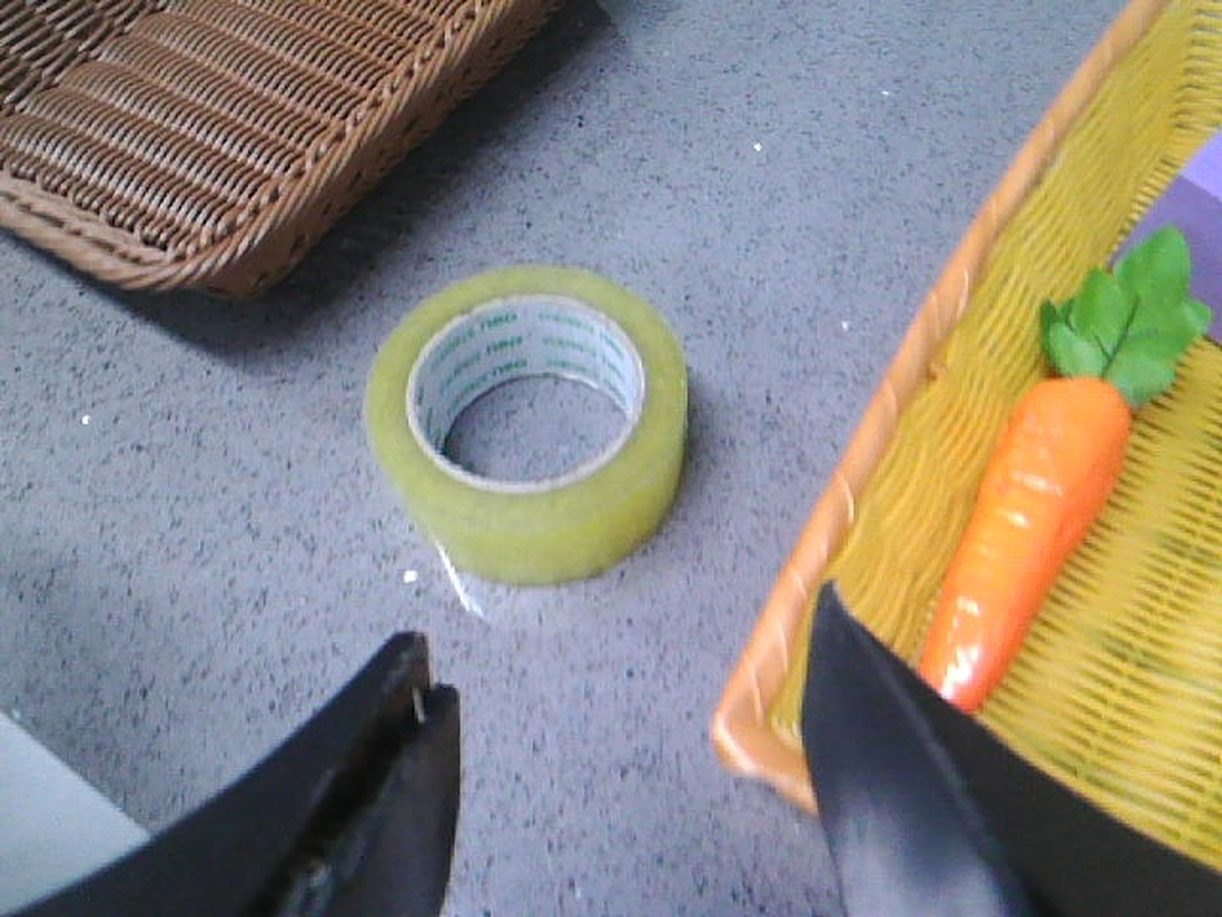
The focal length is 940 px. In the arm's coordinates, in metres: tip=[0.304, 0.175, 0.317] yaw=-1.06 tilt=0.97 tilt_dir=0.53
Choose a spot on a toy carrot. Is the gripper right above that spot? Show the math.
Toy carrot: pixel (1024, 505)
Going straight down, the gripper lands: below the image
Offset right in the image ~ 0.123 m
Offset up in the image ~ 0.112 m
Image right, in the arm's axes = (cos(yaw), sin(yaw)) = (cos(-1.06), sin(-1.06)) = (0.489, -0.872)
Image up, in the arm's axes = (-sin(yaw), cos(yaw)) = (0.872, 0.489)
Move = offset right * image right + offset up * image up = 0.123 * (0.489, -0.872) + 0.112 * (0.872, 0.489) = (0.158, -0.052) m
New position = tip + move = (0.304, 0.175) + (0.158, -0.052) = (0.462, 0.123) m
Distance to move = sqrt(0.158**2 + (-0.052)**2) = 0.166 m
Lined up (within 0.02 m)? 0.166 >= 0.02, so no
